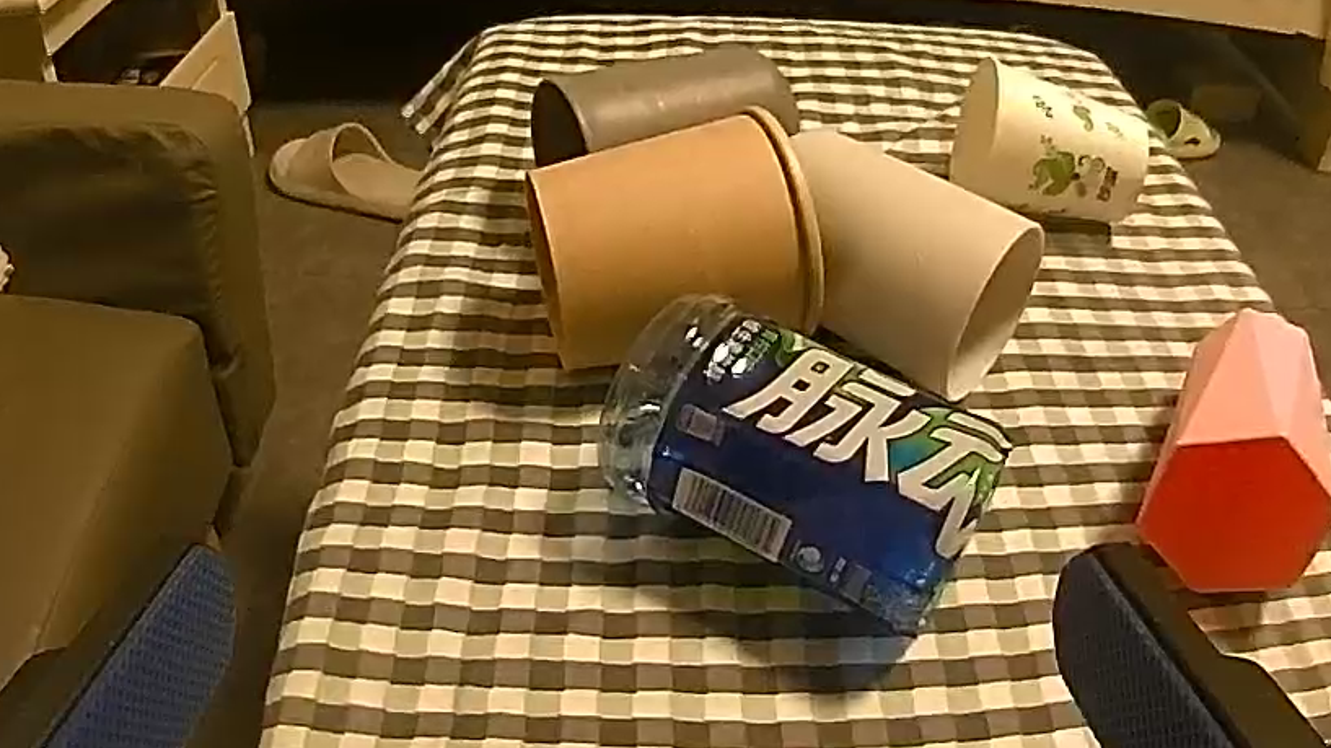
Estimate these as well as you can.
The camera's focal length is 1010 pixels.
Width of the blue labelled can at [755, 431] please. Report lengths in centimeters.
around 5.9 cm
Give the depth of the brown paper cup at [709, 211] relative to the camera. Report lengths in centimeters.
around 32.2 cm
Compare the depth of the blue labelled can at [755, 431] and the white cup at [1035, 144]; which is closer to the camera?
the blue labelled can
